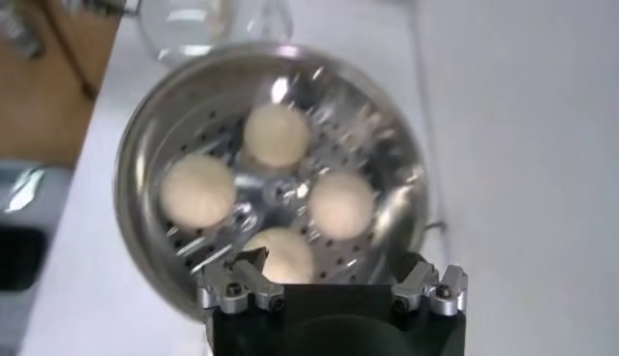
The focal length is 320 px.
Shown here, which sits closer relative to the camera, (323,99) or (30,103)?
(323,99)

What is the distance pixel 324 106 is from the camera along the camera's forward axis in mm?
400

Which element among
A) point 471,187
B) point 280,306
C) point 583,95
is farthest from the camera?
point 583,95

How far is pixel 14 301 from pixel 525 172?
3.975 ft

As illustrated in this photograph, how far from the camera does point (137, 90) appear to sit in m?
0.53

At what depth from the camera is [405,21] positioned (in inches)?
29.15

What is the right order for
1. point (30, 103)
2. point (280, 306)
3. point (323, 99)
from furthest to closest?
point (30, 103) > point (323, 99) > point (280, 306)

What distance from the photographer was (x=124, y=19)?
1.886ft

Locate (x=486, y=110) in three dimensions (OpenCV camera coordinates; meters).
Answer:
(0.376, -0.148, 0.680)

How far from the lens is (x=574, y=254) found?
58.9 centimetres

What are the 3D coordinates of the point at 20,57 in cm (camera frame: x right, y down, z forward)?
(-115.1, -47.9, 124.0)

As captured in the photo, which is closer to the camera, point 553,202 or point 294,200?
point 294,200

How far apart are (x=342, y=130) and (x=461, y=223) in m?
0.31

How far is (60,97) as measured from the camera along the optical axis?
121.7cm

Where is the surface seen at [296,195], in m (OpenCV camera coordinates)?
(-0.019, 0.019, 0.367)

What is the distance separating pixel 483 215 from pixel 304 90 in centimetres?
41.5

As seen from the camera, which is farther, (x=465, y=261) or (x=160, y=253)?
(x=465, y=261)

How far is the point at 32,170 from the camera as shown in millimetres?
912

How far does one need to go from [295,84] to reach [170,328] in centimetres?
35.7

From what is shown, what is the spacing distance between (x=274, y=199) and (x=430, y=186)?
1.134 feet

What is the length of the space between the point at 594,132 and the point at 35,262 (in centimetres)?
139.3

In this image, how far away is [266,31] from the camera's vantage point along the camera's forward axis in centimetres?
62.2

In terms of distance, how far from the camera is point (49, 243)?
83.6cm
